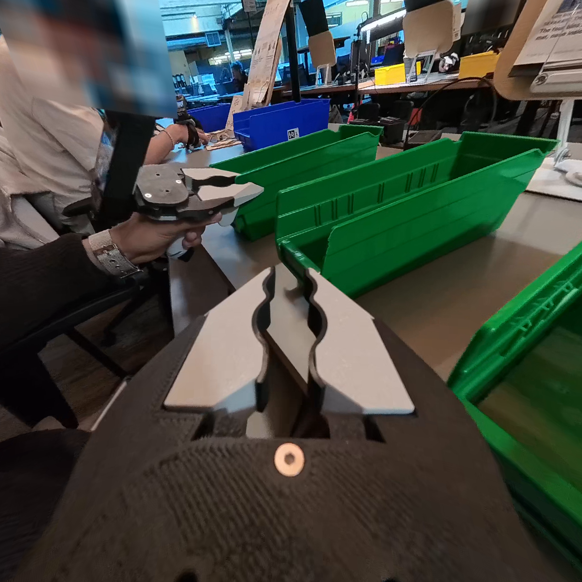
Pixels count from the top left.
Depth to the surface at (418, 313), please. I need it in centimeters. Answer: Roughly 24.1 cm.
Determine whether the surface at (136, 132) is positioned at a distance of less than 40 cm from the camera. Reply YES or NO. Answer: YES.
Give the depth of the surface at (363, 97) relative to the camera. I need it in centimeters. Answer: I'd say 220.5 cm.
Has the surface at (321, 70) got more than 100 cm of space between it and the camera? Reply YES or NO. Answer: YES.
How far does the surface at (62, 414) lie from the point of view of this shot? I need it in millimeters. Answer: Close to 345 mm.
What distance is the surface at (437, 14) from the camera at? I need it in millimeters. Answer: Its depth is about 1434 mm.
